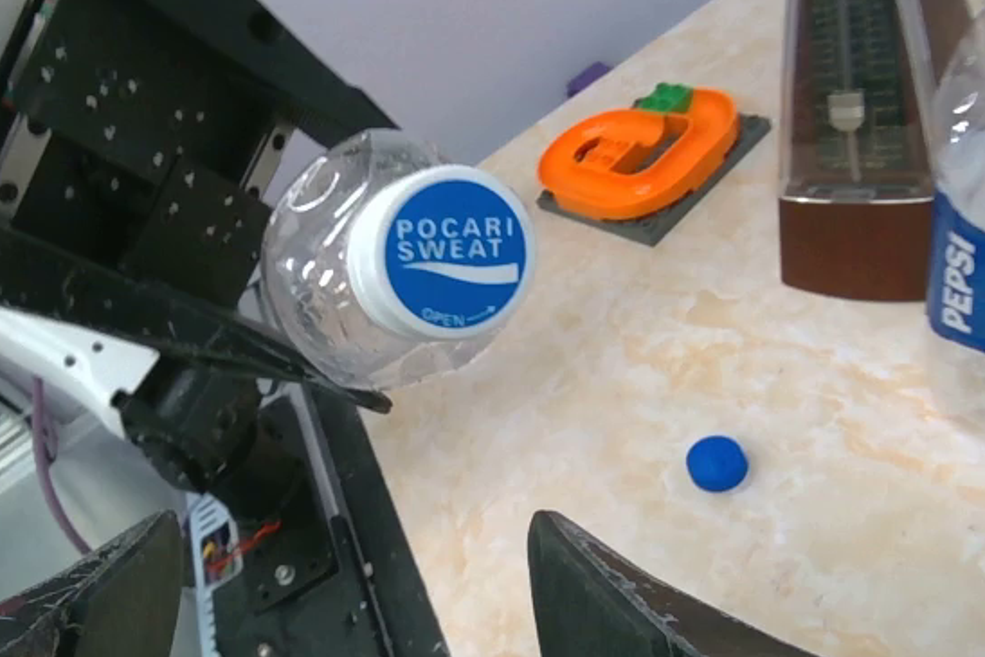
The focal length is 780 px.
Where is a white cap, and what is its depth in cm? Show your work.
Position in the image: (442, 238)
Opposite edges: (348, 252), (533, 252)
Size in the image = 533 - 348 = 185 px
True size: about 3.1 cm
Distance from the camera = focal length * true size / size in the image = 780 * 3.1 / 185 = 13.1 cm
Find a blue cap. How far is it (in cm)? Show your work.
Position in the image: (717, 459)
Opposite edges: (691, 476), (743, 451)
Size in the image = sqrt((743 - 691)^2 + (476 - 451)^2) = 58 px
True size: about 3.0 cm
Distance from the camera = focal length * true size / size in the image = 780 * 3.0 / 58 = 40.3 cm
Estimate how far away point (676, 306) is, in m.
0.511
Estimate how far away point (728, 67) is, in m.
0.631
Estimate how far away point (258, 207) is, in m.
0.264
